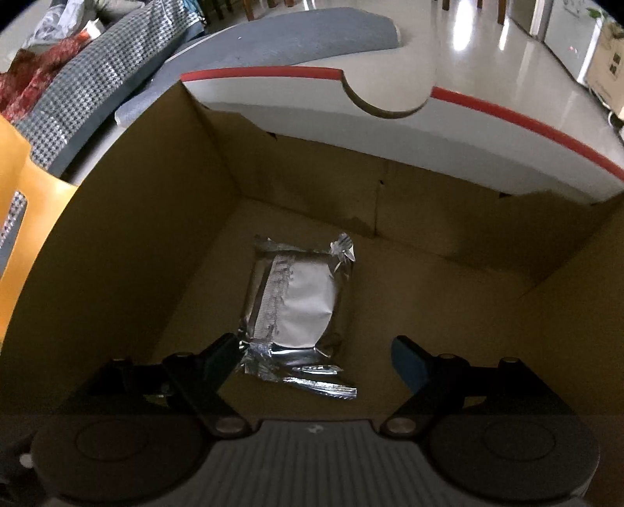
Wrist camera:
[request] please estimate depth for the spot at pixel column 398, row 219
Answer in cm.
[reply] 16.4 centimetres
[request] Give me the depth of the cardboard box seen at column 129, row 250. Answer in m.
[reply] 0.150 metres
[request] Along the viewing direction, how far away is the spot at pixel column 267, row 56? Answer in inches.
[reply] 28.6 inches
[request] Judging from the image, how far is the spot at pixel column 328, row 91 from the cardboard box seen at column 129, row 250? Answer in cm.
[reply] 14.1 centimetres
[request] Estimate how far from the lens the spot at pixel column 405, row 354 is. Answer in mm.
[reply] 110 millimetres
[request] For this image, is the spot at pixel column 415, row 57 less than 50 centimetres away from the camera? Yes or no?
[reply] no
